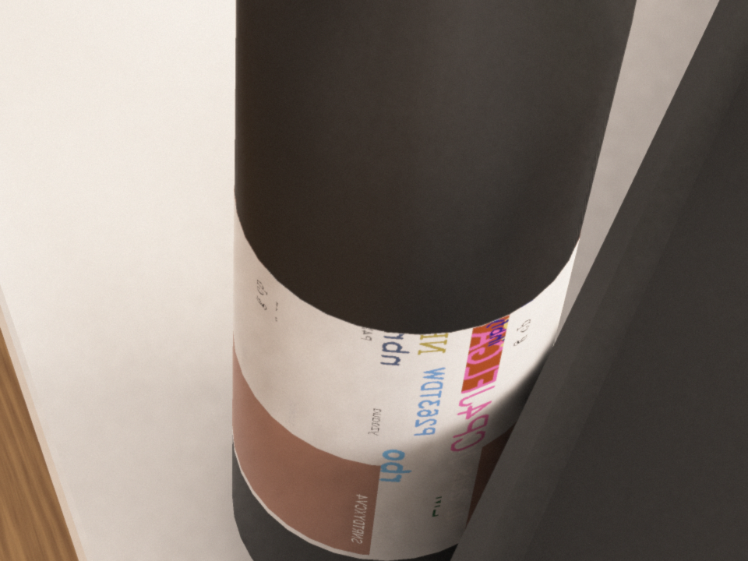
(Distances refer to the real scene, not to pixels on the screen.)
Q1. how far is it pixel column 225, row 230 to pixel column 250, row 439
A1. about 142 mm

Q2. how far is it pixel column 627, row 415 to pixel column 532, row 20
A2. about 262 mm

Q3. how far is it pixel column 443, row 429 to pixel column 259, row 220
A3. about 80 mm

